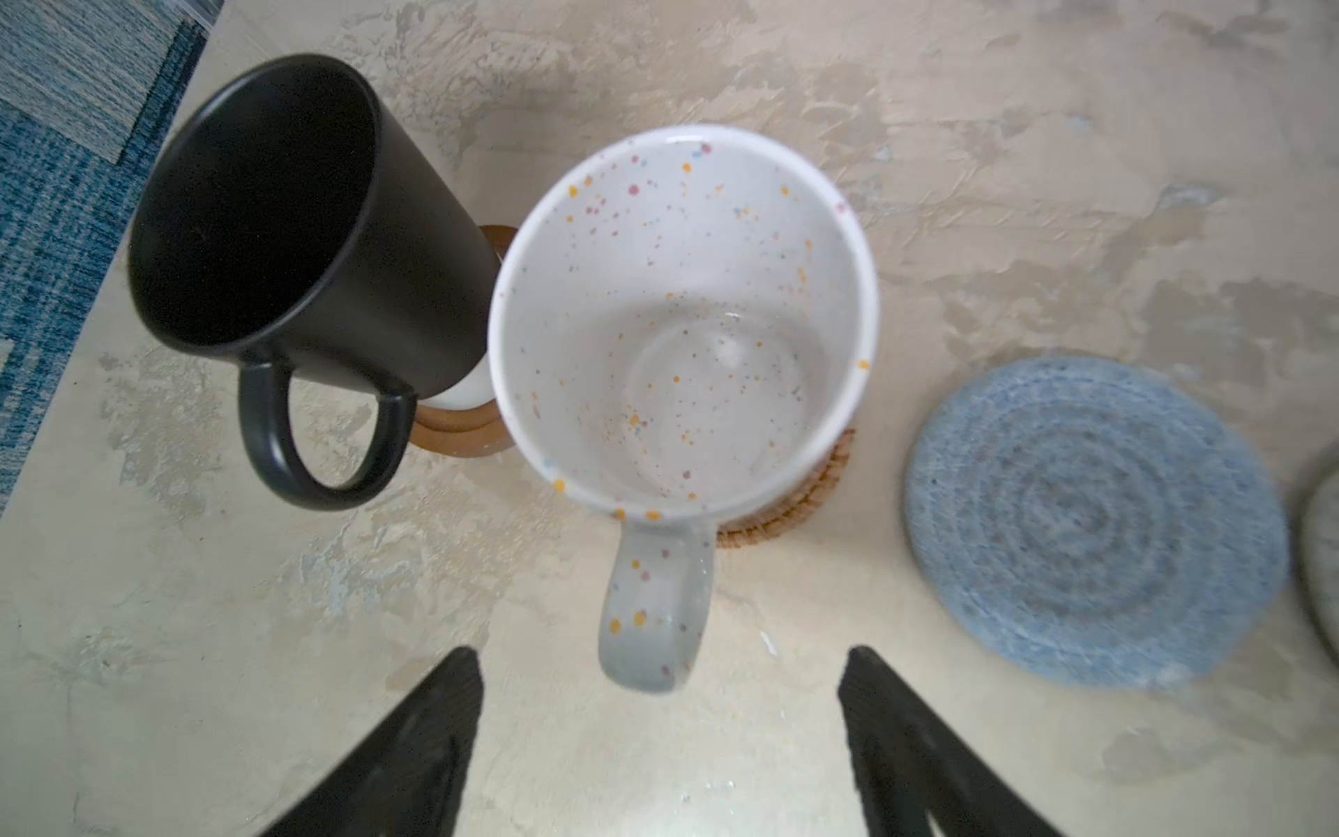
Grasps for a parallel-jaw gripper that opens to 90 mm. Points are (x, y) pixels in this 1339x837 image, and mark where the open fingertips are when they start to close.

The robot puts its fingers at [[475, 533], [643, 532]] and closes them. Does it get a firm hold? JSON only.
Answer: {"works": false, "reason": "finger_hits_object"}

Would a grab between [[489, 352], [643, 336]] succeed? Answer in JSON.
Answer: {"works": true}

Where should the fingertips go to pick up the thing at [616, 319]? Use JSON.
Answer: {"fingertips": [[685, 345], [709, 568]]}

